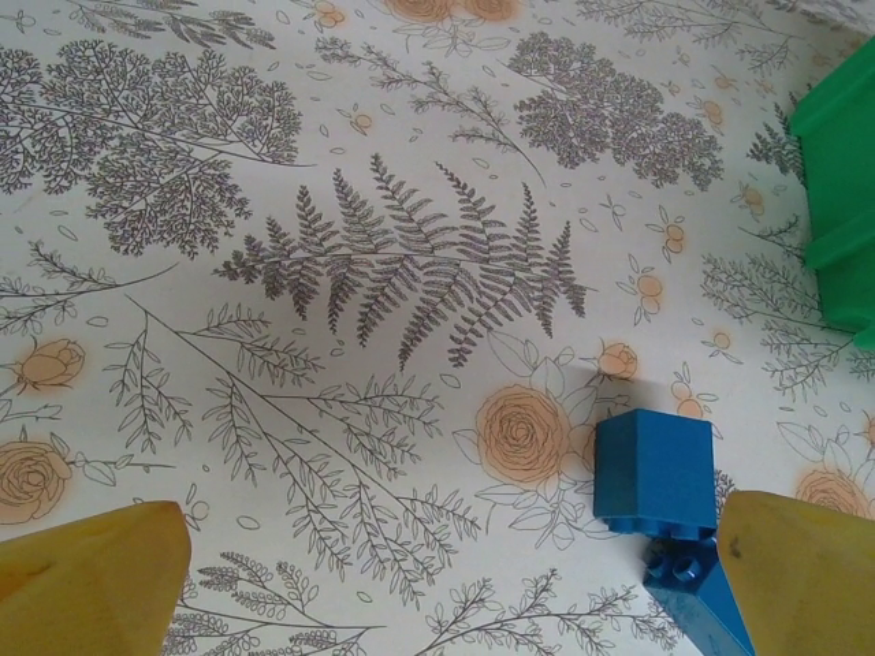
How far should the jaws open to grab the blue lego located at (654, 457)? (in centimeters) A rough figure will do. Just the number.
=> 4
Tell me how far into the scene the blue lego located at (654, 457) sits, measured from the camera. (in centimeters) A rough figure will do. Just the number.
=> 19
